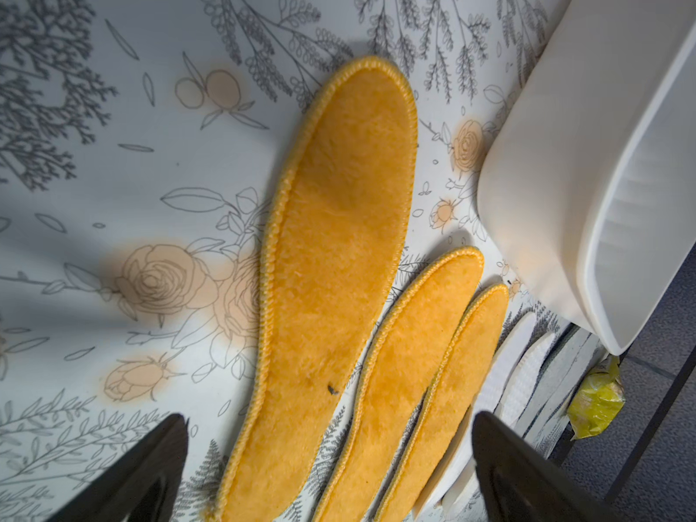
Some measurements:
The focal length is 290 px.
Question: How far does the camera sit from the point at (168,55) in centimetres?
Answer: Somewhere near 8 centimeters.

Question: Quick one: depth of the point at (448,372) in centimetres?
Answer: Around 24 centimeters.

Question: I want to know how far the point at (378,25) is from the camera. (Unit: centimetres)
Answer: I'd say 12 centimeters.

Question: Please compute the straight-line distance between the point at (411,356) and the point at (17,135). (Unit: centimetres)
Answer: roughly 21 centimeters

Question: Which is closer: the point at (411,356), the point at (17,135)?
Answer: I'd say the point at (17,135).

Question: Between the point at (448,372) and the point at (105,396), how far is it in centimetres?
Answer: I'd say 22 centimeters.

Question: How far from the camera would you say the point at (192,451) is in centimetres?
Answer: Roughly 14 centimeters.

